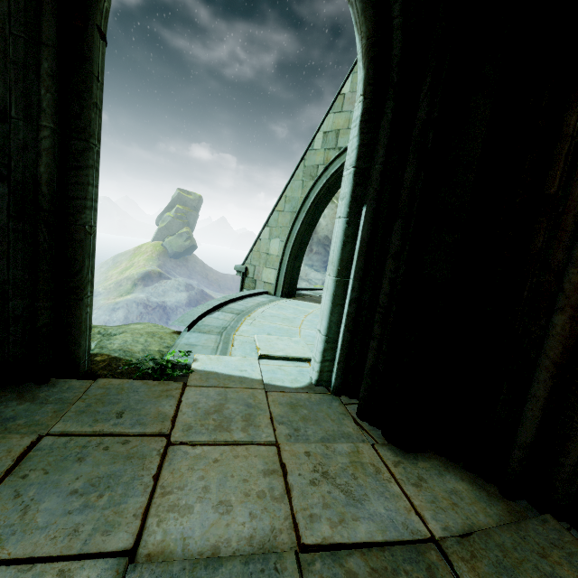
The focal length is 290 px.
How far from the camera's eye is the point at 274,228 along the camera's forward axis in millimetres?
8328

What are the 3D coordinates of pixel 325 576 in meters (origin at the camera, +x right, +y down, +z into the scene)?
(0.18, 1.38, 1.39)

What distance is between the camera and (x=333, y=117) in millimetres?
7180

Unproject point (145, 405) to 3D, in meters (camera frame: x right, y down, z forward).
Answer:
(-1.19, 0.97, 2.40)

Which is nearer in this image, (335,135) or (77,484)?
(77,484)

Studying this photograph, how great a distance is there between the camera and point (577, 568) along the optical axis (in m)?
1.48

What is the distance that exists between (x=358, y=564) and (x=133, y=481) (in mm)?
1321

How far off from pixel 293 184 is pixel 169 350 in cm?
583

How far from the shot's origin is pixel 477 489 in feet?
6.80

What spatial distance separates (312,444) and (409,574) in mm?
941

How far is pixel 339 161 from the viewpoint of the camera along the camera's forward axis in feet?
23.3

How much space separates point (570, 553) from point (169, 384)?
2976 mm

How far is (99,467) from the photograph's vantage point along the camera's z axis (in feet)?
5.82

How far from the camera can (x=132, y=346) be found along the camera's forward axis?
364cm

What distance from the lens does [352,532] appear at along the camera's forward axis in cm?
161

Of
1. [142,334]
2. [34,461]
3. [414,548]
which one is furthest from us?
[142,334]

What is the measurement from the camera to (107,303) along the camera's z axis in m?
44.8

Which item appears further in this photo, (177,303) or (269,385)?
(177,303)

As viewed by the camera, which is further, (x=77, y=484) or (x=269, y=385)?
(x=269, y=385)

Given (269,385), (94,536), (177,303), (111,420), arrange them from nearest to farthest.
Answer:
(94,536)
(111,420)
(269,385)
(177,303)

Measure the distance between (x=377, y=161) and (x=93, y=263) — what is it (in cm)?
293

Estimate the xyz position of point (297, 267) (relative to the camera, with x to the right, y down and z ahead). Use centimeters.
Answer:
(25, -61, 837)

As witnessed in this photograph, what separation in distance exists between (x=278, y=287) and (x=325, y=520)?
6.79 m
